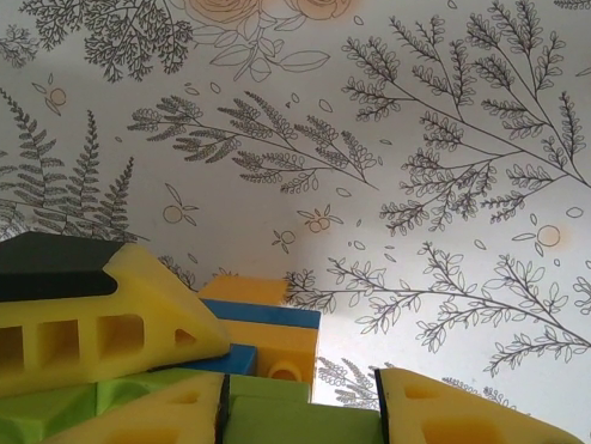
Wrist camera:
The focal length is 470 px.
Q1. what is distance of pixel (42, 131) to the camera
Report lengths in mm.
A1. 209 mm

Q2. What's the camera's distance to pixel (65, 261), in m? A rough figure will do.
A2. 0.10 m

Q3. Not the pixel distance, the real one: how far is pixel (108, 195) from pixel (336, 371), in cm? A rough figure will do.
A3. 13 cm

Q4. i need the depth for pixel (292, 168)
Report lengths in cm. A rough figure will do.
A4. 20 cm

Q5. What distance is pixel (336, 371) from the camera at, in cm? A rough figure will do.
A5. 21 cm

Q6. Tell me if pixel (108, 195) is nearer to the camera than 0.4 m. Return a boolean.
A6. true

